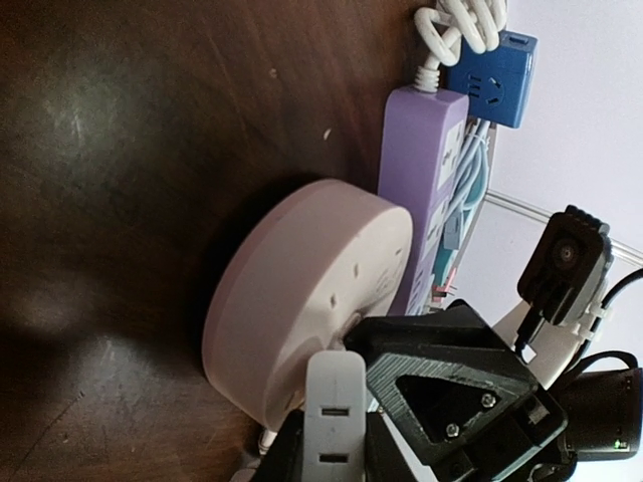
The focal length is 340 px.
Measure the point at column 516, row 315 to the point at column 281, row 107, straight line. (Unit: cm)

It's about 16.0 cm.

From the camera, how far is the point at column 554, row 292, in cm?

The point at column 554, row 292 sits about 13.6 cm away.

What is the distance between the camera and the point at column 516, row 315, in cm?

That's 16.8 cm.

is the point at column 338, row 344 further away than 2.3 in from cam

yes

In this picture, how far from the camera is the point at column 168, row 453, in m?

Somewhere near 0.106 m.

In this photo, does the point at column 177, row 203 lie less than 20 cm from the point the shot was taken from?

yes

